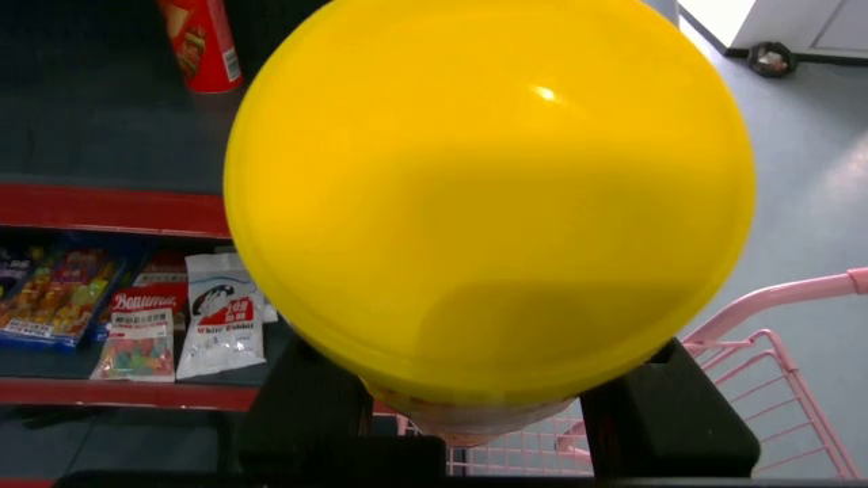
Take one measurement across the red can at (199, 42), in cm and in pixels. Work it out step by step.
Physical size ≈ 6.1 cm
Opposite edges: (175, 51), (229, 33)
Size in pixels = √((229 - 175)² + (51 - 33)²) = 57 px
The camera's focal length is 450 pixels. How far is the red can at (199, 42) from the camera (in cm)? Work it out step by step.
Depth = focal length × physical size / size in pixels = 450 × 6.1 / 57 = 48.2 cm
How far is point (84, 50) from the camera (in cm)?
57.5
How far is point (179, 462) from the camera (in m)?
0.981
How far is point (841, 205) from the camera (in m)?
2.024
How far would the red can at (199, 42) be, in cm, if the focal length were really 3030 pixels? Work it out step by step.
Depth = focal length × physical size / size in pixels = 3030 × 6.1 / 57 = 324.3 cm
